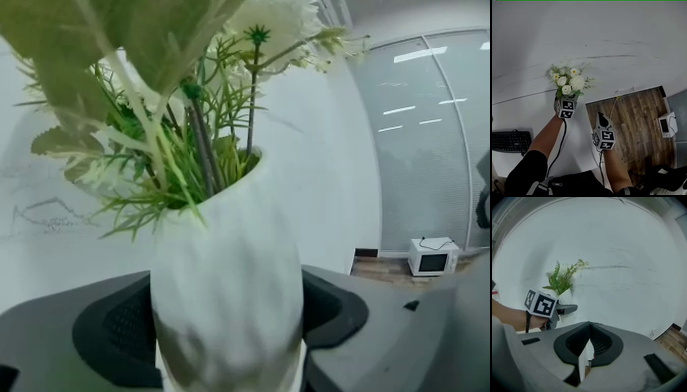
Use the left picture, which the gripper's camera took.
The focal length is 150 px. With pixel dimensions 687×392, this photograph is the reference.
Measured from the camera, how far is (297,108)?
393mm

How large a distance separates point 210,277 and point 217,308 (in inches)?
0.56

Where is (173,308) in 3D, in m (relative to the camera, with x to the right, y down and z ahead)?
(-0.030, 0.050, 0.054)

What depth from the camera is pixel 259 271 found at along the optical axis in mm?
59

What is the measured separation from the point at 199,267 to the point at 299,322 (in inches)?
2.10

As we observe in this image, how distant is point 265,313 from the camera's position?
5.6 centimetres

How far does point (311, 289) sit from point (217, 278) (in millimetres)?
44

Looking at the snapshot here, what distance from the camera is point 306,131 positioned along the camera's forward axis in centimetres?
41.3

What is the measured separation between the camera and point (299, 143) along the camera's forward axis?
358 mm

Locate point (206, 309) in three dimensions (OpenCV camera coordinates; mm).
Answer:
(-15, 47, 54)

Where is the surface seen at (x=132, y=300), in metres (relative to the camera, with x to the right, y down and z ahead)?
(-0.045, 0.044, 0.047)

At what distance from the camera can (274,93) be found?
0.308 metres

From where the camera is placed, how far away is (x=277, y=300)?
5.8 cm

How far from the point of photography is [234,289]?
2.23 inches

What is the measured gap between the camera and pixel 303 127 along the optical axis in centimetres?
40.2
